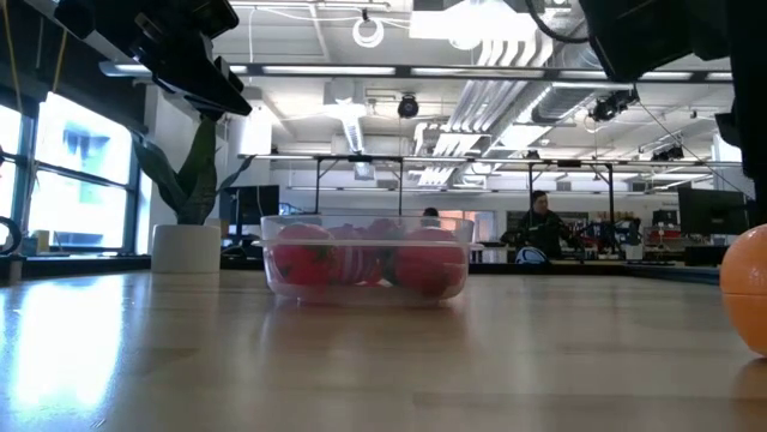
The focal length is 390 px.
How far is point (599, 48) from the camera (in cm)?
20.5
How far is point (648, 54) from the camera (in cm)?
20.9
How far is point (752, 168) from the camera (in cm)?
12.4
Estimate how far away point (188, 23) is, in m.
0.394
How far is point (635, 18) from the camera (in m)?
0.191
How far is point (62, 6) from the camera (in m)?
0.390
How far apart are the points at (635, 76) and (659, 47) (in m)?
0.019
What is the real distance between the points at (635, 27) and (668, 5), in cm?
1.5
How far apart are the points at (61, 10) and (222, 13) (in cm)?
15.4
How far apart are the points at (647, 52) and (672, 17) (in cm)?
2.1
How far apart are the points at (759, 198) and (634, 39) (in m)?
0.096
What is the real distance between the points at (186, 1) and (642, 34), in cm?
38.9
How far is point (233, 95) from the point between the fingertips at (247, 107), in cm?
1.7
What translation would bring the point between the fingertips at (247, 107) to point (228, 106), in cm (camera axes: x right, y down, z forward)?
-1.8, 0.0, -0.3
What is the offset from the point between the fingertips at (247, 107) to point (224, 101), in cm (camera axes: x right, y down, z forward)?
-1.9, -0.3, -1.0
